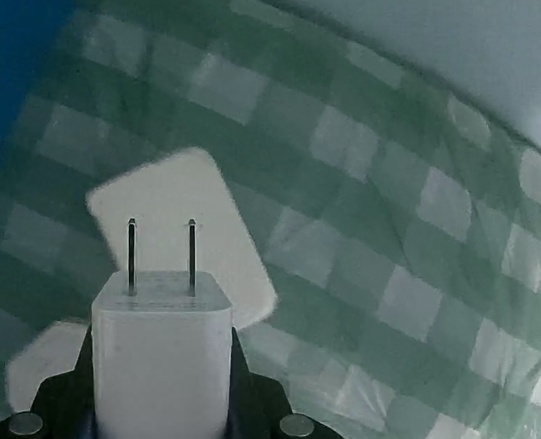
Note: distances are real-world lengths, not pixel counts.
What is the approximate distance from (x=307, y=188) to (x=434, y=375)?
5.08 inches

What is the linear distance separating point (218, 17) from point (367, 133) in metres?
0.104

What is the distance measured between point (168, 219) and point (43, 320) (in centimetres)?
9.3

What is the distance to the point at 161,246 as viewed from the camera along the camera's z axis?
0.641 ft

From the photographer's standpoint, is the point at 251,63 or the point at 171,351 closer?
the point at 171,351

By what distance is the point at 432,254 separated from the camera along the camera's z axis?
23.8 cm

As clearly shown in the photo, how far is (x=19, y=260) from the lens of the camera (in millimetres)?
212

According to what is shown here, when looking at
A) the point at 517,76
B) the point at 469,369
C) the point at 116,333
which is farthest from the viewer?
the point at 469,369

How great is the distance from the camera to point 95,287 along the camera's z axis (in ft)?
0.709

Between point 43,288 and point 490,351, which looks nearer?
point 43,288

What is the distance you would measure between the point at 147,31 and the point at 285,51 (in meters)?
0.078

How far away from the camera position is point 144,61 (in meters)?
0.227

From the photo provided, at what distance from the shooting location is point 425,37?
217 mm

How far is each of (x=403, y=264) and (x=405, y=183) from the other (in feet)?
0.143

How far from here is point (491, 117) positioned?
0.249m

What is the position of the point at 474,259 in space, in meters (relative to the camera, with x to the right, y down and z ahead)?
(0.121, 0.022, 0.241)

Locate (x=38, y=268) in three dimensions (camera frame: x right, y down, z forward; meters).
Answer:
(-0.122, 0.027, 0.213)

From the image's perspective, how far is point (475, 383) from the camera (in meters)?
0.236

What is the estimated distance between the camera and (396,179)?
23.9 centimetres

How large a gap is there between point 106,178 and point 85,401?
6.32 inches

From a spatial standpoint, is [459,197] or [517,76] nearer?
[517,76]

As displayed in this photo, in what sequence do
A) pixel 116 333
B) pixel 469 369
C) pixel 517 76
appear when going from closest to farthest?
pixel 116 333 → pixel 517 76 → pixel 469 369

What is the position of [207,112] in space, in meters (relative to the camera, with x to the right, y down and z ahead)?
(-0.032, -0.057, 0.229)
